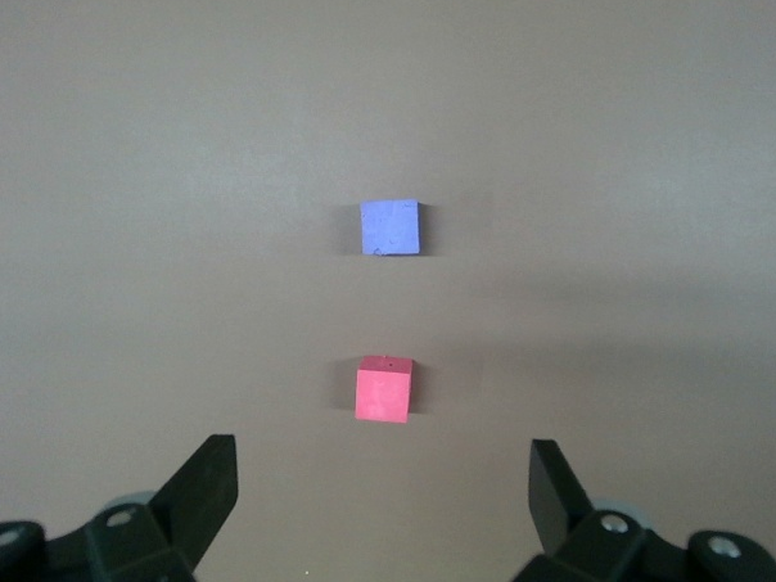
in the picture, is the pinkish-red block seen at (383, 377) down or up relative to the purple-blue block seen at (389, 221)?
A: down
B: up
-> A: down
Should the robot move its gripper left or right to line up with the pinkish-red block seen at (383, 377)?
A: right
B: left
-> B: left
